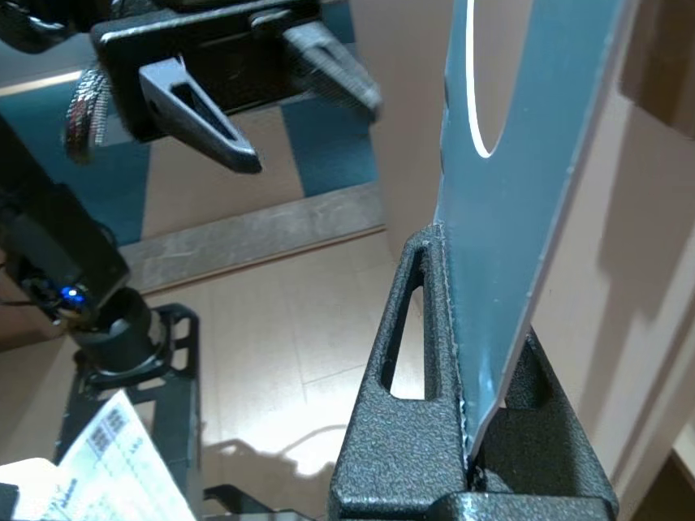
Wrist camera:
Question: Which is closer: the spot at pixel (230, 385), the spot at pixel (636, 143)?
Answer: the spot at pixel (636, 143)

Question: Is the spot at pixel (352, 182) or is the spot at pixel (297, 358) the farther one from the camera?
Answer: The spot at pixel (352, 182), by depth.

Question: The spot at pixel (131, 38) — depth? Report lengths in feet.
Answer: About 0.9 ft.

